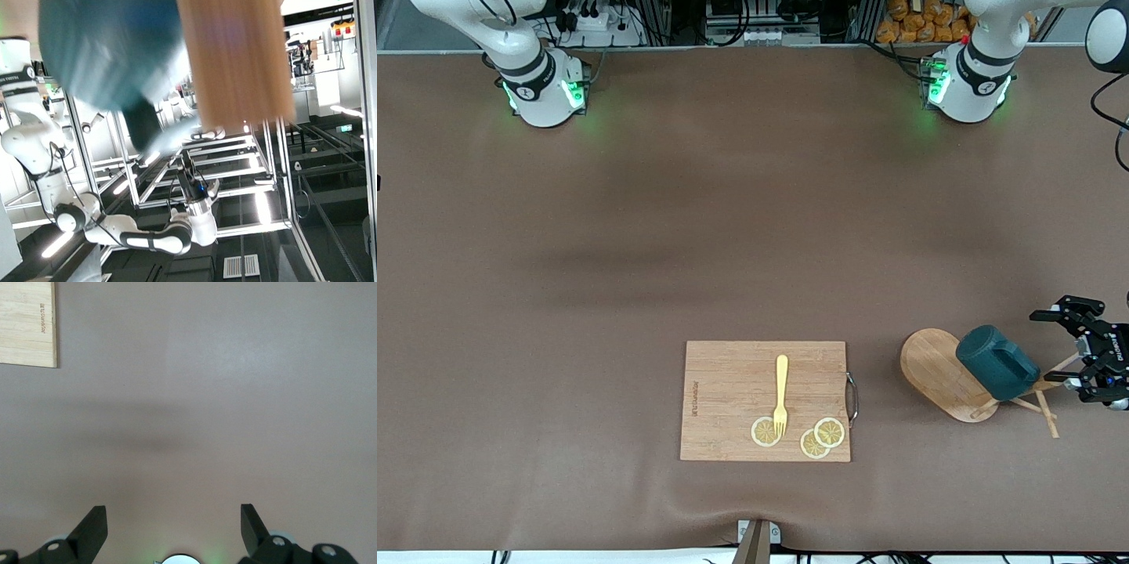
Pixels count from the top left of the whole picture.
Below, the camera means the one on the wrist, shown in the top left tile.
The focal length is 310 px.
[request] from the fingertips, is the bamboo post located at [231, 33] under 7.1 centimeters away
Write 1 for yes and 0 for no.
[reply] 0
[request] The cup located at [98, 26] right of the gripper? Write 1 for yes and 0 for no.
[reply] 0
